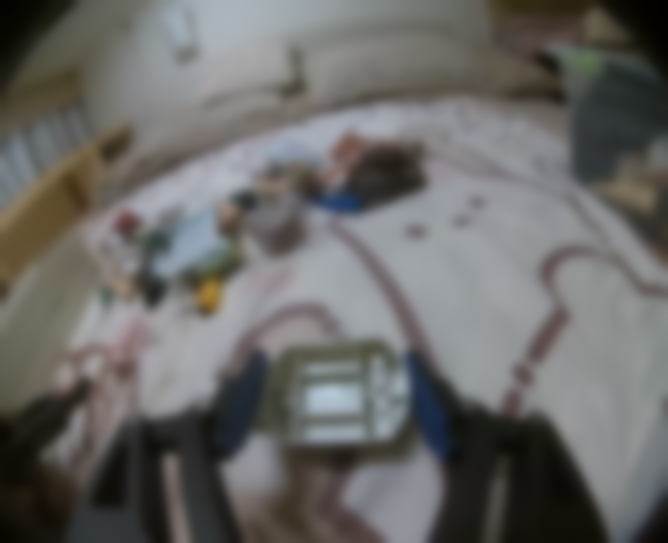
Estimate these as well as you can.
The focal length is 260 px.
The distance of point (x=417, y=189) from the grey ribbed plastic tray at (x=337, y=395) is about 233 mm.
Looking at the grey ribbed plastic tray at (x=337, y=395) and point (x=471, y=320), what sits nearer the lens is the grey ribbed plastic tray at (x=337, y=395).
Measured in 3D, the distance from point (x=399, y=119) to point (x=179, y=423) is 621 mm.
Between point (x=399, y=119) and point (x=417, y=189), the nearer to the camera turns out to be point (x=417, y=189).
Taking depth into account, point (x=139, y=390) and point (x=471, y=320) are 242 mm apart.
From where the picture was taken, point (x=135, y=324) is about 186 mm away.
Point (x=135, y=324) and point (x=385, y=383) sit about 224 mm from each other.
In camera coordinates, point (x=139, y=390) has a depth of 147 mm.
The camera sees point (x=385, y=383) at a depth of 105 mm.
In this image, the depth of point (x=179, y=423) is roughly 61 mm.
